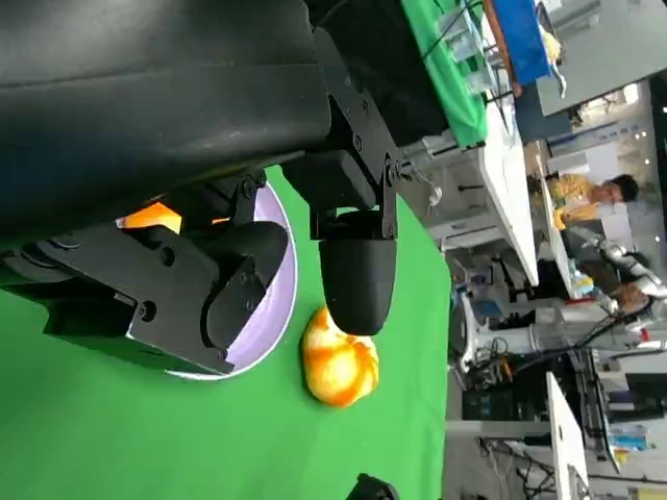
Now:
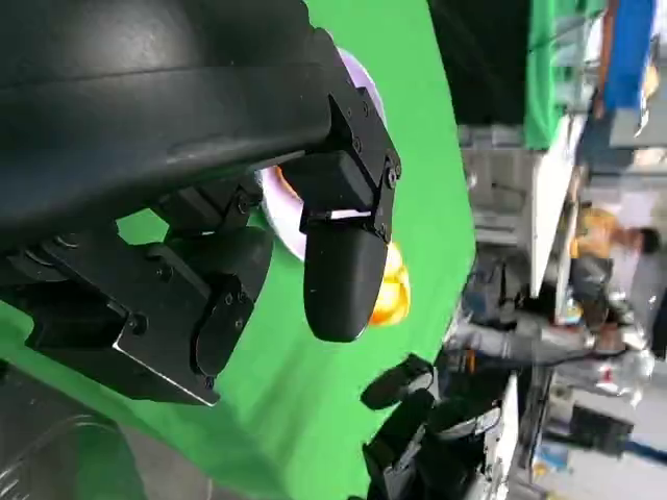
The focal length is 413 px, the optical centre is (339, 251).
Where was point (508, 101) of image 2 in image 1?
[425, 110]
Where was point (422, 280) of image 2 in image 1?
[396, 325]
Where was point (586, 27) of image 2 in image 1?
[467, 16]
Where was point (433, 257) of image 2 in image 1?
[399, 295]
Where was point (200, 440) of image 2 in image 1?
out of view
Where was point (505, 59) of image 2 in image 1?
[406, 73]
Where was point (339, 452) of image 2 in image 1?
out of view
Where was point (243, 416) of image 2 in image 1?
out of view
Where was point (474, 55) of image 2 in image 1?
[375, 80]
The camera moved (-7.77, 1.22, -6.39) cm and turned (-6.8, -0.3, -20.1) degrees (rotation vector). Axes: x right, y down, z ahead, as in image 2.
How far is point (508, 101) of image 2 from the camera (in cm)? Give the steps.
Same point in image 1: (425, 110)
Lens distortion: small
With the camera's turn undone = (425, 110) rotated by (6.8, 0.3, 20.1) degrees = (485, 95)
Parallax in x = 485 - 508 = -23 px
Pixels from centre = 485 - 339 = 146 px
Depth = (focal length * move right - pixels from centre * move ahead) / parallax = (413 * (-7.77) - 146 * (-6.39)) / (-23) = (-3209.01 - (-932.94)) / (-23) = -2276.07 / (-23) = 99.0 cm
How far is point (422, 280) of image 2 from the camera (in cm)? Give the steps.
Same point in image 1: (396, 325)
Lens distortion: small
With the camera's turn undone = (396, 325) rotated by (6.8, 0.3, 20.1) degrees = (377, 291)
Parallax in x = 377 - 422 = -45 px
Pixels from centre = 377 - 339 = 38 px
Depth = (focal length * move right - pixels from centre * move ahead) / parallax = (413 * (-7.77) - 38 * (-6.39)) / (-45) = (-3209.01 - (-242.82)) / (-45) = -2966.19 / (-45) = 65.9 cm
